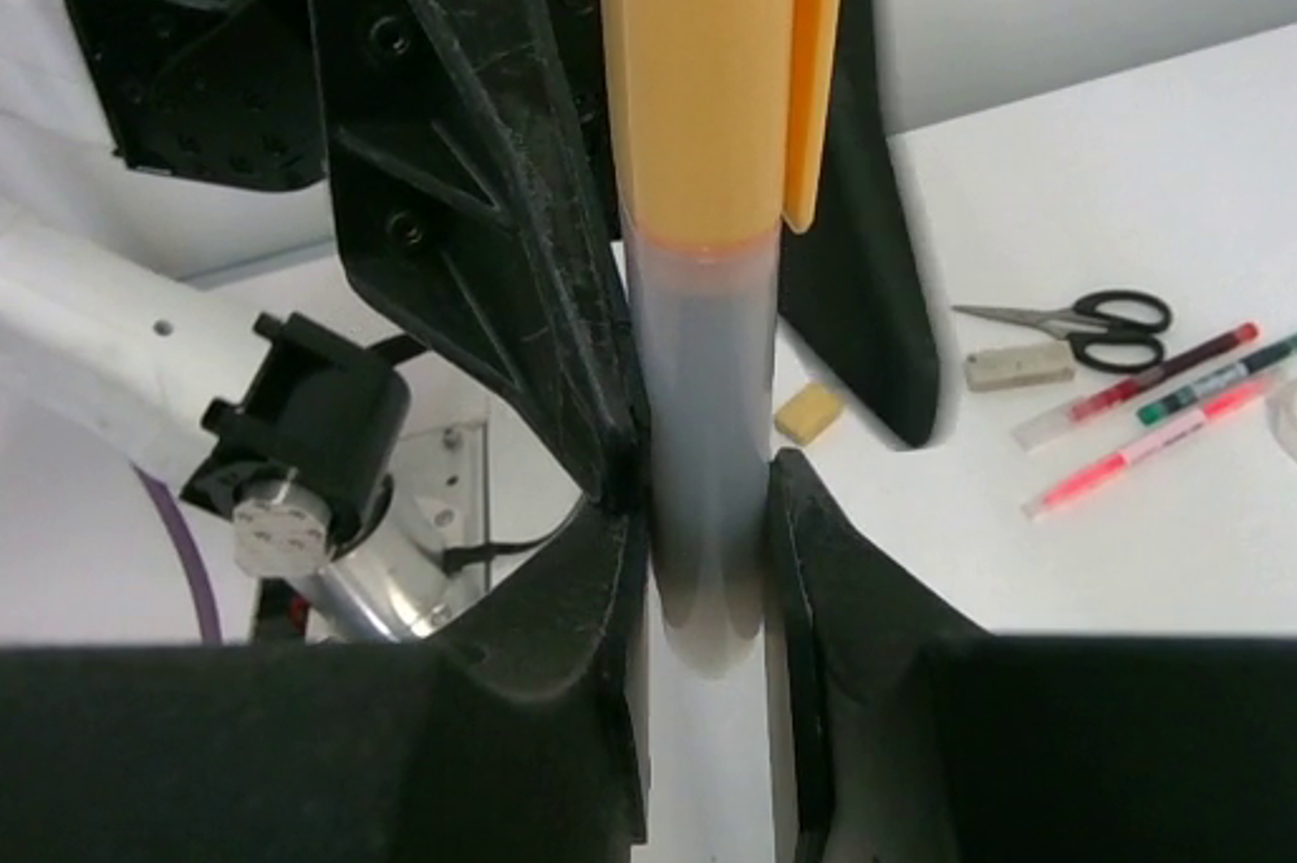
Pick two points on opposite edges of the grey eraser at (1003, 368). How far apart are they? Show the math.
Actual size ≈ 5.6 cm
Edges: (965, 374), (1072, 359)
Size in the image = √((1072 - 965)² + (374 - 359)²) = 108 px
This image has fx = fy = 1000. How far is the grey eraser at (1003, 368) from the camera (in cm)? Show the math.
Distance from the camera = focal length × actual size / size in the image = 1000 × 5.6 / 108 = 51.9 cm
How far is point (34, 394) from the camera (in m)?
0.363
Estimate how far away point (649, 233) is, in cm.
9.4
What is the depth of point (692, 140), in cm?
8.7
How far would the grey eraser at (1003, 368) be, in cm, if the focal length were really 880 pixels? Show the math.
Distance from the camera = focal length × actual size / size in the image = 880 × 5.6 / 108 = 45.6 cm
